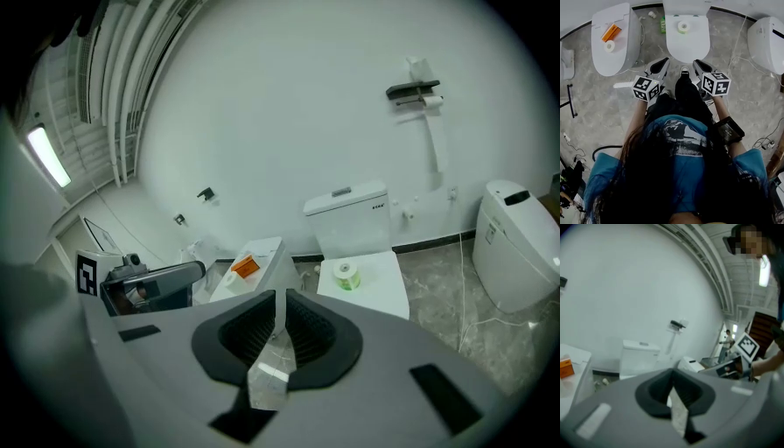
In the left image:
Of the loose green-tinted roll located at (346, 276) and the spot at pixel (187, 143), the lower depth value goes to the loose green-tinted roll located at (346, 276).
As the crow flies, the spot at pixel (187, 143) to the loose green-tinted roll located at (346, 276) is 65.4 inches.
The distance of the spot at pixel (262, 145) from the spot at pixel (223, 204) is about 30.8 inches.
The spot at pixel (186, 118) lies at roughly 34.9 inches from the camera.
